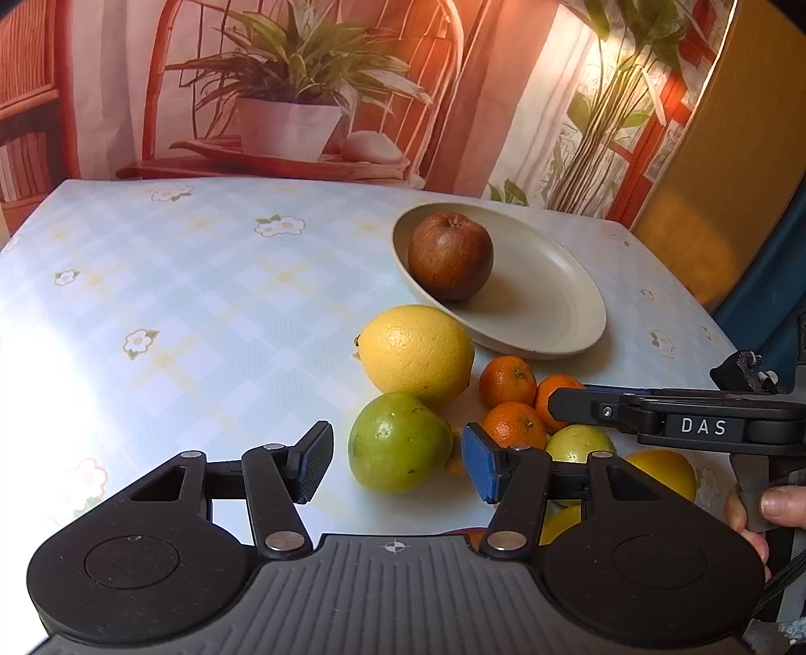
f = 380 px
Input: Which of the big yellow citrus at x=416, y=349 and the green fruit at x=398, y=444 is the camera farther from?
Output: The big yellow citrus is farther.
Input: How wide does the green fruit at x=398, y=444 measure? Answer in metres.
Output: 0.039 m
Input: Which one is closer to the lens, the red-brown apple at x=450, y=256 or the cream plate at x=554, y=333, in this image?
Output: That would be the red-brown apple.
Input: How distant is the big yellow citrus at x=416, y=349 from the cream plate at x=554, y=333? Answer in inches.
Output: 6.3 in
